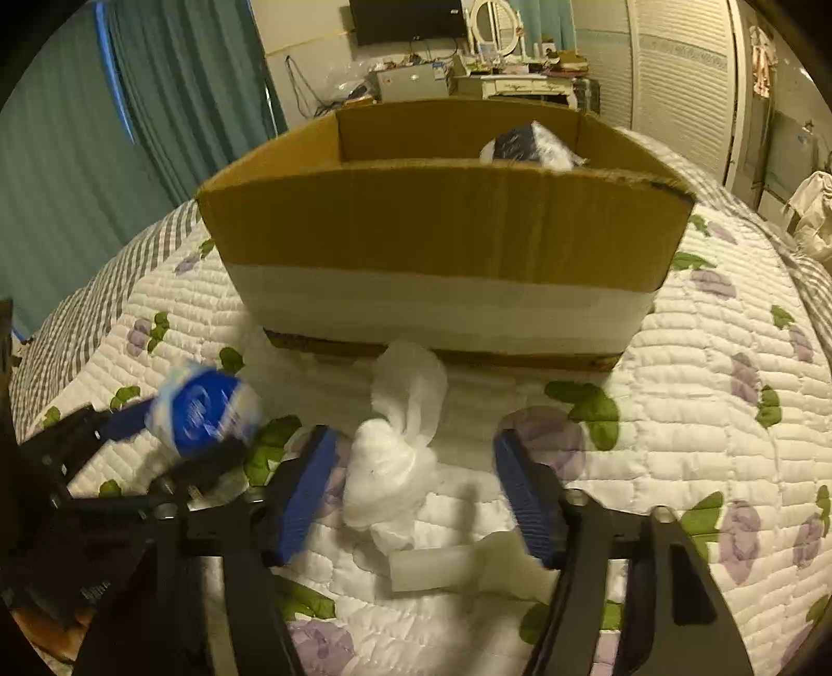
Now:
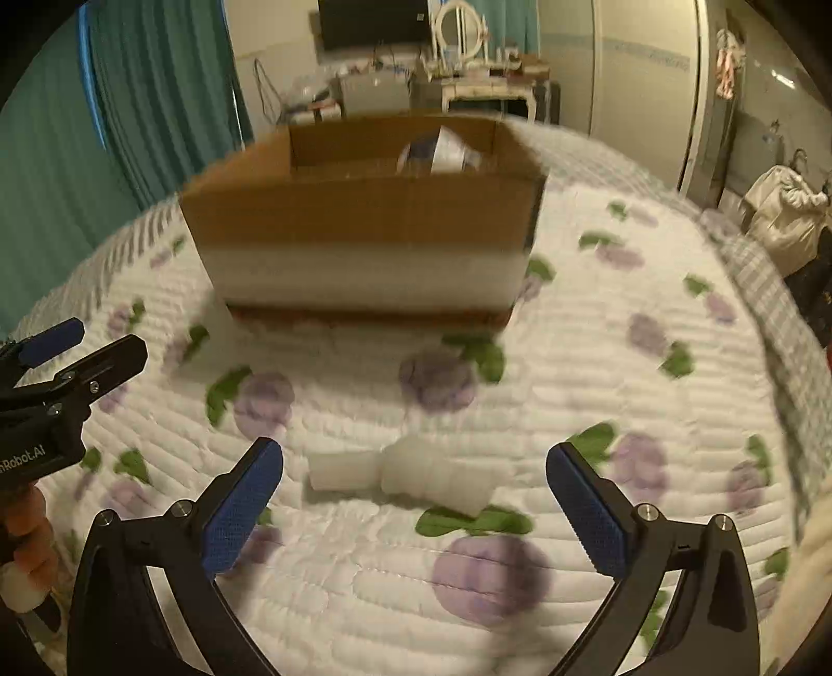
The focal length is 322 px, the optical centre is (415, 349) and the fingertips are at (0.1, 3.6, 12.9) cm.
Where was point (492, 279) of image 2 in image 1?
[609, 317]
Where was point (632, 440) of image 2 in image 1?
[735, 510]
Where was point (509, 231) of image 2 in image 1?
[644, 259]
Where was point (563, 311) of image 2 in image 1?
[668, 352]
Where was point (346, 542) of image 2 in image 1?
[434, 652]
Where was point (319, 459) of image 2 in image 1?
[400, 557]
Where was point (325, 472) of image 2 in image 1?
[408, 572]
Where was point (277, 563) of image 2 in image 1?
[349, 671]
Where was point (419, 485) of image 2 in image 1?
[526, 586]
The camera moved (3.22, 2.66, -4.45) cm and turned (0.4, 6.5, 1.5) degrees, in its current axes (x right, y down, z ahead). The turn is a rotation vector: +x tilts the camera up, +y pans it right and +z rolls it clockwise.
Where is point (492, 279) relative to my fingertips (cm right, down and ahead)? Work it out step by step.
Match in image 1: (609, 317)
Lens distortion: too large to triangulate
Depth ~ 18.0 cm
Right of the camera = (x - centre x) * depth / focal length = (492 - 415) * 18.0 / 322 = 4.3 cm
Down from the camera = (y - centre y) * depth / focal length = (279 - 349) * 18.0 / 322 = -3.9 cm
Offset = (right, down, depth) - fingertips = (4.3, -3.9, 18.0) - (0.1, 3.6, 12.9) = (4.2, -7.5, 5.1) cm
Would closing now pinch that exact spot? no
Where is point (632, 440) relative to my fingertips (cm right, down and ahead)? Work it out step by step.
Match in image 1: (735, 510)
Lens distortion: too large to triangulate
Depth ~ 14.4 cm
Right of the camera ~ 12.0 cm
Down from the camera ~ 5.1 cm
Offset = (right, down, depth) - fingertips = (12.0, 5.1, 14.4) - (0.1, 3.6, 12.9) = (11.9, 1.5, 1.5) cm
Would closing now pinch that exact spot? no
